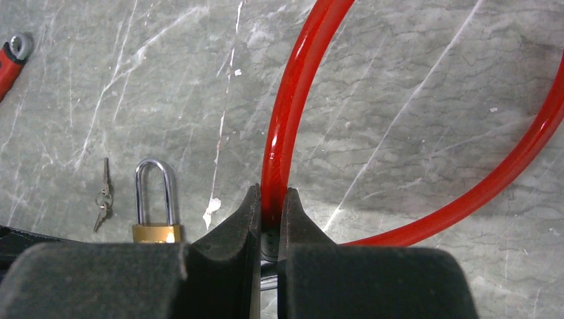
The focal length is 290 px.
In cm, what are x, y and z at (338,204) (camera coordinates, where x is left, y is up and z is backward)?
(-4.2, -3.8, -23.5)

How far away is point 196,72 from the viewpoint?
0.911 feet

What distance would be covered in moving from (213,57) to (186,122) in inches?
2.68

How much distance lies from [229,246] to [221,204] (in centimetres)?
20.7

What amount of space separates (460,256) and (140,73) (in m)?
0.34

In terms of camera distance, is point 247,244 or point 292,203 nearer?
point 247,244

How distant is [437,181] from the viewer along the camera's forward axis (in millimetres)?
209

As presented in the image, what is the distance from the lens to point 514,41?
0.619 feet

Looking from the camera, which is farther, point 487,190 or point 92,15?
point 92,15

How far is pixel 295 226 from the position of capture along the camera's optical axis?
9.3cm

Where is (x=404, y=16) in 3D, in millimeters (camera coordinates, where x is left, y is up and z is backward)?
(-86, 104, -211)

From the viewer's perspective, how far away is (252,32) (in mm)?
255

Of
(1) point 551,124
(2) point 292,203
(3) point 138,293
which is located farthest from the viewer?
(1) point 551,124

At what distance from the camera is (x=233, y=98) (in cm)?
26.5

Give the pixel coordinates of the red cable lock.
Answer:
(292, 113)

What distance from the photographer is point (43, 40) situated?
1.167 feet

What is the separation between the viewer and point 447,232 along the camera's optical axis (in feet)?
0.68

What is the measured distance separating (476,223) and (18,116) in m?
0.54
